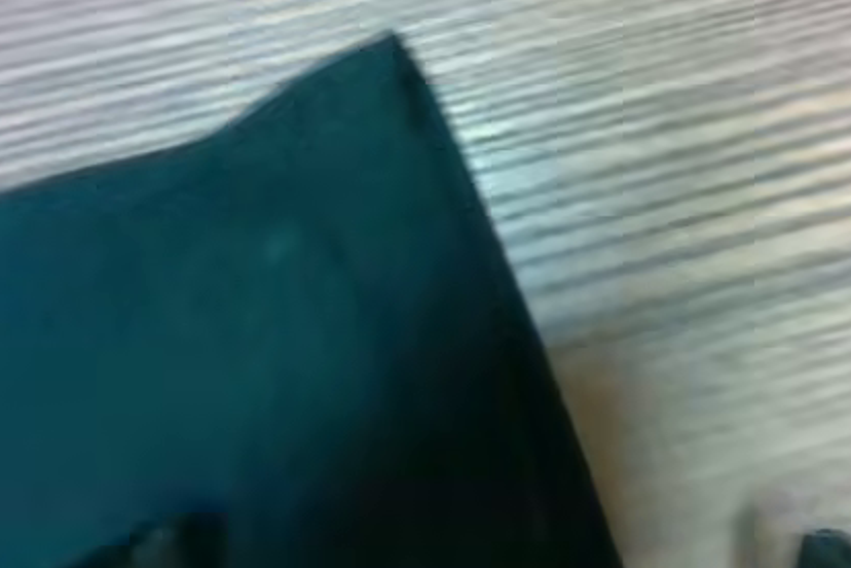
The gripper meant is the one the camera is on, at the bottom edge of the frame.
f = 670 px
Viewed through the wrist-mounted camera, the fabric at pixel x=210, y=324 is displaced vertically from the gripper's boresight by 2.1 cm up.
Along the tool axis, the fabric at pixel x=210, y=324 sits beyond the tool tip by 3.5 cm.
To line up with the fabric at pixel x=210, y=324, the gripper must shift left.
